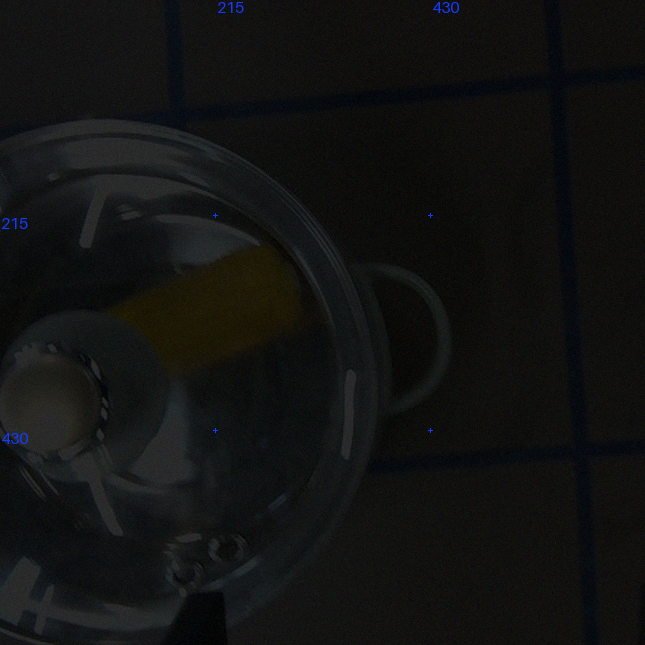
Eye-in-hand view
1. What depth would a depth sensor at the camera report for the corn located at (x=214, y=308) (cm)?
34.0 cm
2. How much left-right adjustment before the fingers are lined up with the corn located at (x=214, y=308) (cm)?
9.4 cm to the left
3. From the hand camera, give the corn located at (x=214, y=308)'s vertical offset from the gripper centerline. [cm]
6.3 cm up
